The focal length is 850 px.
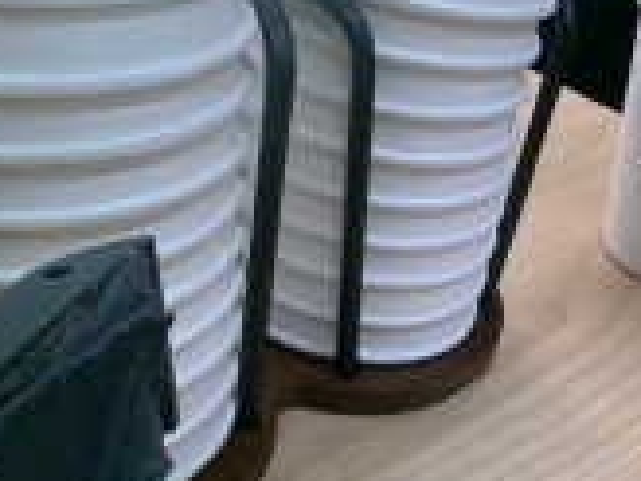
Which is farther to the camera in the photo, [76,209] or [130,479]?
[76,209]

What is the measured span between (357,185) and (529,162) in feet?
0.24

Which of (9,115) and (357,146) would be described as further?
(357,146)

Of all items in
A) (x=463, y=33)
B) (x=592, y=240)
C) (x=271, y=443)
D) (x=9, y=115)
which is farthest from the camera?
(x=592, y=240)

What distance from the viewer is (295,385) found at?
266 mm

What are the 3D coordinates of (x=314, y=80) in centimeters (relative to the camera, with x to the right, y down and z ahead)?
(-0.1, -4.2, 22.8)

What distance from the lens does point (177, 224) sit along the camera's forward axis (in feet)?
0.60

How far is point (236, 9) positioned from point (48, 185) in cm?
5.0

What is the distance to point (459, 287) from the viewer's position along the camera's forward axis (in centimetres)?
26.9

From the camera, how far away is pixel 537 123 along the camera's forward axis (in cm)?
26.8

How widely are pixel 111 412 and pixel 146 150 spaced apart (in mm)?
90

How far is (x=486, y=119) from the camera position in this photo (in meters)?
0.24

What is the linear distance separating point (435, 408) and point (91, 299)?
0.663 feet

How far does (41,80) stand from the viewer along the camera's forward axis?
153 mm

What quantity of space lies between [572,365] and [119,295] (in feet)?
0.78

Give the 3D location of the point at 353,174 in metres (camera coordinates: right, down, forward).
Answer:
(0.010, -0.018, 0.230)

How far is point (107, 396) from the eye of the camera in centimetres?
8.4

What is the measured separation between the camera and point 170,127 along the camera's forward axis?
6.69 inches

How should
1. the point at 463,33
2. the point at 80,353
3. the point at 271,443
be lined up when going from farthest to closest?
the point at 271,443 → the point at 463,33 → the point at 80,353

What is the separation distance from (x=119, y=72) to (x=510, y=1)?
0.11 metres

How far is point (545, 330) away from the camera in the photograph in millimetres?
314

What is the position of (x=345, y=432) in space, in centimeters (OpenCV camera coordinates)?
(0.8, 5.9, 26.2)

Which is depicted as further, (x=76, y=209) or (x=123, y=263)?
(x=76, y=209)
